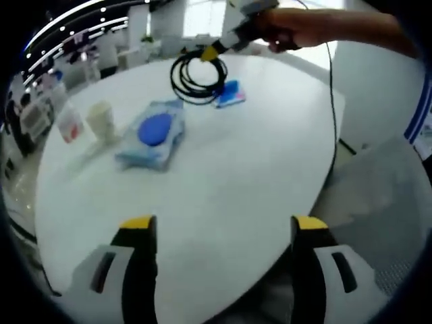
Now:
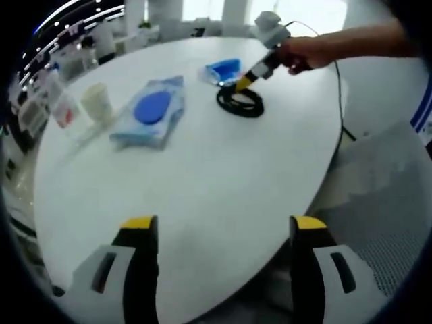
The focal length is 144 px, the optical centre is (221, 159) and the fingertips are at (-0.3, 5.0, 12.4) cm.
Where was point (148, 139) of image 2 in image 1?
[151, 162]
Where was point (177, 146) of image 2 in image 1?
[180, 167]
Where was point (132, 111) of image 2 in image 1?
[136, 132]
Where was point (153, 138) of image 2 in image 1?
[156, 160]
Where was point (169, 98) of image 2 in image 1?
[170, 121]
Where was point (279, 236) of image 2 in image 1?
[279, 244]
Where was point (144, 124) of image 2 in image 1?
[147, 146]
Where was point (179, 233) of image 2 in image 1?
[180, 246]
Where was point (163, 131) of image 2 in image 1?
[165, 154]
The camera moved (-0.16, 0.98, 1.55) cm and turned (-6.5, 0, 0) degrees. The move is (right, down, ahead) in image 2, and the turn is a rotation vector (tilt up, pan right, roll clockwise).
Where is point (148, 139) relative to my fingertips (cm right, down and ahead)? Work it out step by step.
Match in image 1: (151, 162)
Lens distortion: small
With the camera's turn undone = (151, 162) rotated by (6.5, 0, 0) degrees = (151, 146)
Parallax in y = 146 - 139 = 7 px, too small to triangulate
Depth by eye: about 20.5 cm
Right of the camera: about -11.5 cm
Down from the camera: about -3.1 cm
Offset = (right, down, depth) - fingertips = (-11.5, -3.1, 20.5) - (-0.3, 5.0, 12.4) = (-11.2, -8.1, 8.1) cm
Would closing now pinch that exact spot? no
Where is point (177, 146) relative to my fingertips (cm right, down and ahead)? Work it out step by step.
Match in image 1: (180, 167)
Lens distortion: small
With the camera's turn undone = (180, 167) rotated by (6.5, 0, 0) degrees = (180, 151)
Parallax in y = 151 - 146 = 5 px, too small to triangulate
Depth by eye: about 21.7 cm
Right of the camera: about -6.8 cm
Down from the camera: about -2.1 cm
Offset = (right, down, depth) - fingertips = (-6.8, -2.1, 21.7) - (-0.3, 5.0, 12.4) = (-6.5, -7.1, 9.3) cm
Would closing now pinch that exact spot? no
